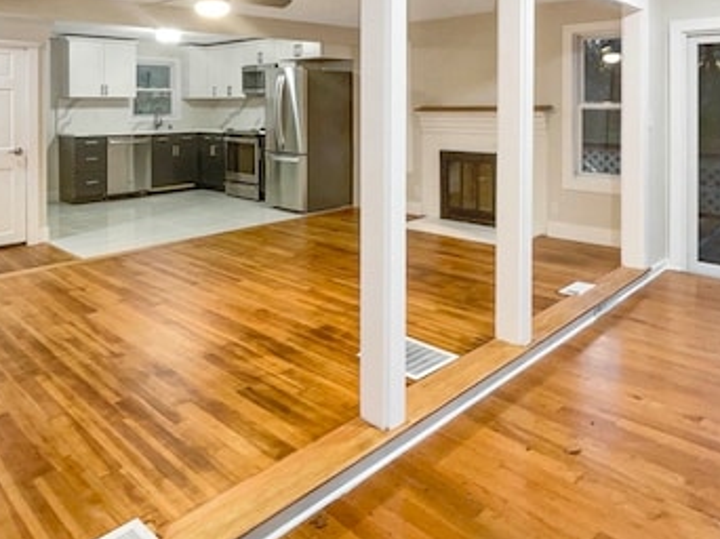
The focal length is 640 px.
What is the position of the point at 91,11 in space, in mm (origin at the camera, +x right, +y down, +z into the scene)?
(-2219, -2148, 5181)

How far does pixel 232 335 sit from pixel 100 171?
6.33 m

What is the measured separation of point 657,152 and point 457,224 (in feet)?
7.99

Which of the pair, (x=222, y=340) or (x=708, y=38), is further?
(x=708, y=38)

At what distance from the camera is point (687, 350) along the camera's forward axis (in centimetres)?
340

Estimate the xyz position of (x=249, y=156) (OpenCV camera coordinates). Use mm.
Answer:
(-1583, -1648, 9123)

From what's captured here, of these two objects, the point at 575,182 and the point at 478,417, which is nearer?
the point at 478,417

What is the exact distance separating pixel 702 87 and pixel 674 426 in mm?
3166

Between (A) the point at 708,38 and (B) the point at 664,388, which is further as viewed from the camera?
(A) the point at 708,38

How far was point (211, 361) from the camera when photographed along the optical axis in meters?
3.32

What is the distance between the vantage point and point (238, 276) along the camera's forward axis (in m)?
4.95

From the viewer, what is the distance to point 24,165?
6164mm

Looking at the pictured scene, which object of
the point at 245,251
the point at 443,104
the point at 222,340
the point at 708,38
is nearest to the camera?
the point at 222,340

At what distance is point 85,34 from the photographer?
8.56 metres

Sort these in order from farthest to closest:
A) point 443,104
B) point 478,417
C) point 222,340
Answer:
point 443,104, point 222,340, point 478,417

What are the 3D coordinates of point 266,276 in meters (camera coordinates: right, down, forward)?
(-0.71, 0.04, 4.93)

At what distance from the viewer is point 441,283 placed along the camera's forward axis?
4.63m

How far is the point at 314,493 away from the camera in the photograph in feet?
7.07

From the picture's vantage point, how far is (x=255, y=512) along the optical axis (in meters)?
2.00

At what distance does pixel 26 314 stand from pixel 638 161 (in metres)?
4.20

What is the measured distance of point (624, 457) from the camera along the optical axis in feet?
7.89

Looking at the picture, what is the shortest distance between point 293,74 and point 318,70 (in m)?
0.33

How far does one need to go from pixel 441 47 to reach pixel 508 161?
423 cm
